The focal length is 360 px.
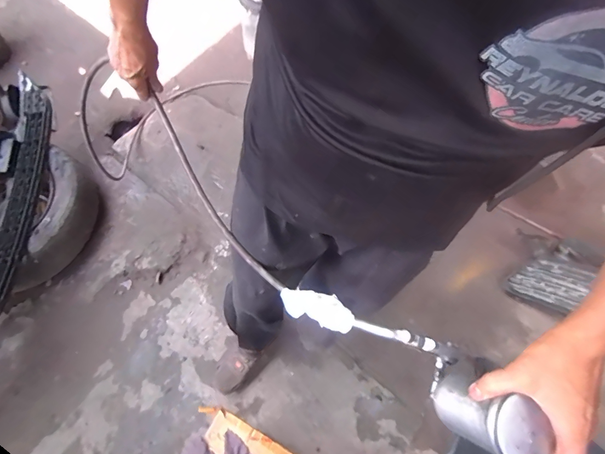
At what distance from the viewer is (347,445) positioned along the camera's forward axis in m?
1.09

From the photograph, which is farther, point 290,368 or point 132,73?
point 290,368

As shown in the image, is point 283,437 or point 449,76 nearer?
point 449,76

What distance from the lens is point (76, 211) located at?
3.843 feet

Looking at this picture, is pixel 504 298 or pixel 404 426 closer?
pixel 404 426

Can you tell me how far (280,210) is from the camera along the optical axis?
53.5 centimetres

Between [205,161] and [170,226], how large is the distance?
0.32 metres

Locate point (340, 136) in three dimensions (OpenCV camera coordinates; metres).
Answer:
(0.030, -0.075, 0.302)

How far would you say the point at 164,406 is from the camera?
3.588ft

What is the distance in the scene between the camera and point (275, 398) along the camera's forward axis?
1111 millimetres

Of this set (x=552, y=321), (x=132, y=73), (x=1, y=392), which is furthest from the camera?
(x=552, y=321)

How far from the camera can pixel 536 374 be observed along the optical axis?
40.2 centimetres

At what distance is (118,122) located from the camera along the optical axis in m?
1.58

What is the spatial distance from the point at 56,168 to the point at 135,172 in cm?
28.6

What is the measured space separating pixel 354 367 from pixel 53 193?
1.17 metres

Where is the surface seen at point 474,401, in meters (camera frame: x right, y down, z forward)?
(0.196, 0.201, 0.438)

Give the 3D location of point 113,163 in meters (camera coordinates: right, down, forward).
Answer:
(-0.799, -0.268, 1.433)

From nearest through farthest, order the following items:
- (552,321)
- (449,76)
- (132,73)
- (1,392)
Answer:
1. (449,76)
2. (132,73)
3. (1,392)
4. (552,321)

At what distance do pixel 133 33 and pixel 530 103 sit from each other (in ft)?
1.68

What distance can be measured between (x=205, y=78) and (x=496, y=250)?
1.43 meters

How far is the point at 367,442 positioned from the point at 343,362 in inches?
9.09

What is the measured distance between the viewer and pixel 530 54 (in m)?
0.19

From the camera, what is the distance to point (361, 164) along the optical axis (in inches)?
12.70
